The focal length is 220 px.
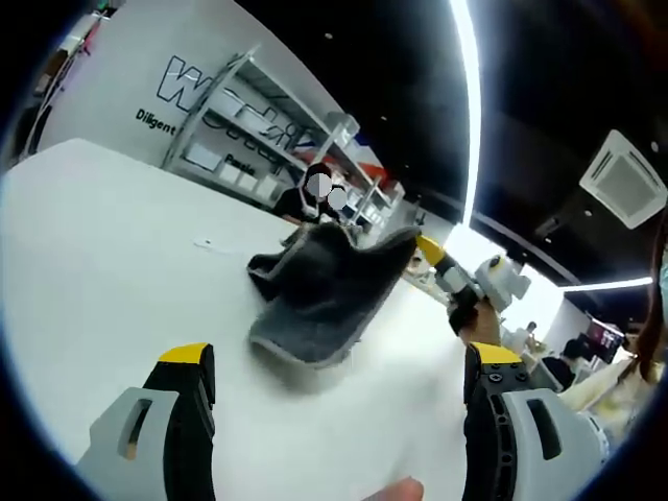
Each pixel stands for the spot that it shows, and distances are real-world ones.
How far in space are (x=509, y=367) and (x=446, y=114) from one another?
10.405 feet

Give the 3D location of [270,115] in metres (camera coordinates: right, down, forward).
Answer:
(-0.847, -1.705, 2.319)

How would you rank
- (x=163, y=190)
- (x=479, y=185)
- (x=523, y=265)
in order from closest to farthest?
(x=163, y=190), (x=479, y=185), (x=523, y=265)

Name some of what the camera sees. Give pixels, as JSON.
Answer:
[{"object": "dark grey towel", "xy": [318, 296]}, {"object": "white table", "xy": [104, 271]}]

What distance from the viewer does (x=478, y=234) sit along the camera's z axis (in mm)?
5416

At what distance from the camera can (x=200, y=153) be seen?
5.638 ft

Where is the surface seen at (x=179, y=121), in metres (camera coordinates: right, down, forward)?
(-1.630, -1.324, 1.532)

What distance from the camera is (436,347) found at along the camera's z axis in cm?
51.3

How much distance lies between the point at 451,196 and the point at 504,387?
5.35 metres

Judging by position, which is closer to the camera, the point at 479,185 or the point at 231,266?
the point at 231,266

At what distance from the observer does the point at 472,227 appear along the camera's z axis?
17.831 feet

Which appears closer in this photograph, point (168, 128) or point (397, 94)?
point (168, 128)

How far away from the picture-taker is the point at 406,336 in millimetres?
477

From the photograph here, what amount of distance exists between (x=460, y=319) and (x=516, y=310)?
6664mm

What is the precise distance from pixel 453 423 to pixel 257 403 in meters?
0.26

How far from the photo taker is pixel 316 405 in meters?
0.16

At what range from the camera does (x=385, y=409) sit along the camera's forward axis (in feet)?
0.64

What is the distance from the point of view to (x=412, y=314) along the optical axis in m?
0.74
